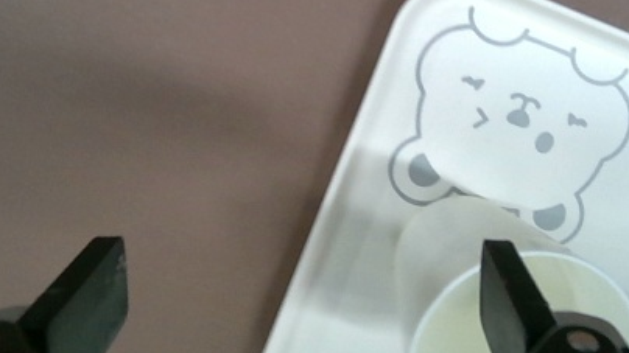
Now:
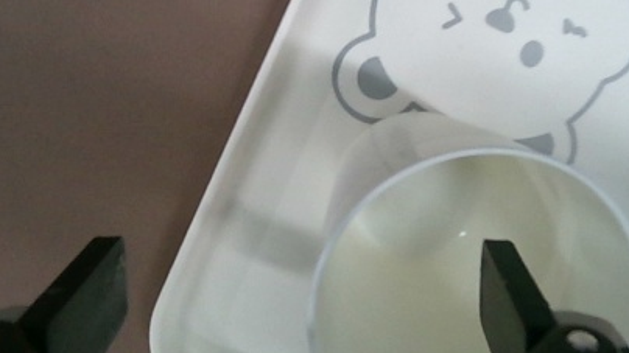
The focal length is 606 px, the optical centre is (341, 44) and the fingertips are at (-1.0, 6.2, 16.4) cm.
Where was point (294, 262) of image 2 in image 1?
[365, 319]
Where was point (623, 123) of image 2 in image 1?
[619, 191]
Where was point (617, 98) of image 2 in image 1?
[614, 172]
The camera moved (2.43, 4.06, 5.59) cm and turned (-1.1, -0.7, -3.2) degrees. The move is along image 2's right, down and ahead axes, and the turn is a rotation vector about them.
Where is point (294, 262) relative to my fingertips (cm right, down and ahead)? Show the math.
Same point in image 1: (365, 319)
Lens distortion: small
Corrected for the turn = (365, 319) rotated by (1.1, 0.7, 3.2) degrees = (357, 306)
Shift in x = 357 - 294 = 63 px
Pixels from centre = 357 - 341 = 16 px
Depth = (focal length × move right - pixels from centre × move ahead) / shift = (606 × 2.43 - 16 × 5.59) / 63 = (1472.58 - 89.44) / 63 = 1383.14 / 63 = 22.0 cm
Right of the camera = (x - centre x) × depth / focal length = (294 - 341) × 22.0 / 606 = -1.7 cm
Down from the camera = (y - centre y) × depth / focal length = (262 - 44) × 22.0 / 606 = 7.9 cm
Offset = (right, down, depth) - fingertips = (-1.7, 7.9, 22.0) - (-1.0, 6.2, 16.4) = (-0.7, 1.7, 5.6) cm
Between the fingers? no
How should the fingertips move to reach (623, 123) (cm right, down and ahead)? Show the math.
Same point in image 1: (619, 191)
Lens distortion: small
Corrected for the turn = (619, 191) rotated by (1.1, 0.7, 3.2) degrees = (618, 195)
Shift in y = 195 - 123 = 72 px
Pixels from centre = 195 - 44 = 151 px
Depth = (focal length × move down - pixels from centre × move ahead) / shift = (606 × 4.06 - 151 × 5.59) / 72 = (2460.36 - 844.09) / 72 = 1616.27 / 72 = 22.4 cm
Right of the camera = (x - centre x) × depth / focal length = (623 - 341) × 22.4 / 606 = 10.4 cm
Down from the camera = (y - centre y) × depth / focal length = (123 - 44) × 22.4 / 606 = 2.9 cm
Offset = (right, down, depth) - fingertips = (10.4, 2.9, 22.4) - (-1.0, 6.2, 16.4) = (11.4, -3.3, 6.0) cm
Between the fingers? no
